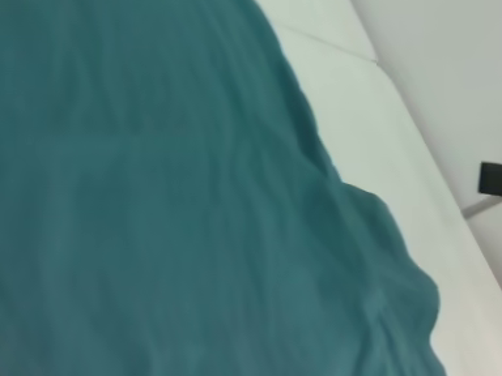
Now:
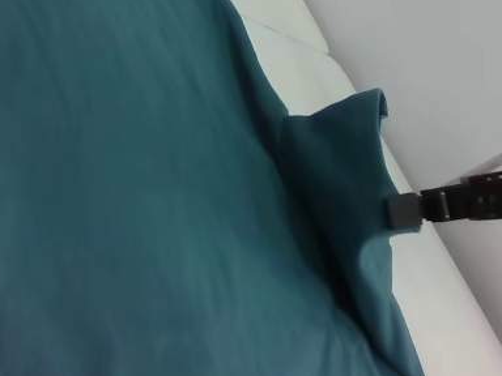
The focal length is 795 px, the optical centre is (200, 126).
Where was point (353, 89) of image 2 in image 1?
[401, 96]
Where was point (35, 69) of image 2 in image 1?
[89, 97]
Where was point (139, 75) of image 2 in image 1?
[185, 96]
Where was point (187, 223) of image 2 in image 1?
[226, 241]
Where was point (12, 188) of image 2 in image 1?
[64, 213]
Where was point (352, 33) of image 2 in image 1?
[402, 40]
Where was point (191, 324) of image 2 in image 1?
[226, 338]
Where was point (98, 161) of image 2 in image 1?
[144, 183]
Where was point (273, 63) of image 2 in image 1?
[320, 74]
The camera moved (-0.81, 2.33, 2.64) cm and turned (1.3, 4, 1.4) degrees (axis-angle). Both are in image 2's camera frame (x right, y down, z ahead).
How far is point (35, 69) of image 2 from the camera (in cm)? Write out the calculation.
In image 1: (89, 97)
Lens distortion: small
Corrected for the turn = (89, 97) rotated by (-1.3, -4, -1.4) degrees = (31, 118)
Disparity in y = 118 − 69 = 49 px
Pixels from centre = 118 − 126 = -8 px
Depth = (focal length × move down − pixels from centre × move ahead) / disparity = (795 × 2.33 − (-8) × 2.64) / 49 = (1852.35 − (-21.12)) / 49 = 1873.47 / 49 = 38.2 cm
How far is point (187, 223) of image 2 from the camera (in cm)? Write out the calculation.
In image 1: (226, 241)
Lens distortion: small
Corrected for the turn = (226, 241) rotated by (-1.3, -4, -1.4) degrees = (174, 259)
Disparity in y = 259 − 223 = 36 px
Pixels from centre = 259 − 126 = 133 px
Depth = (focal length × move down − pixels from centre × move ahead) / disparity = (795 × 2.33 − 133 × 2.64) / 36 = (1852.35 − 351.12) / 36 = 1501.23 / 36 = 41.7 cm
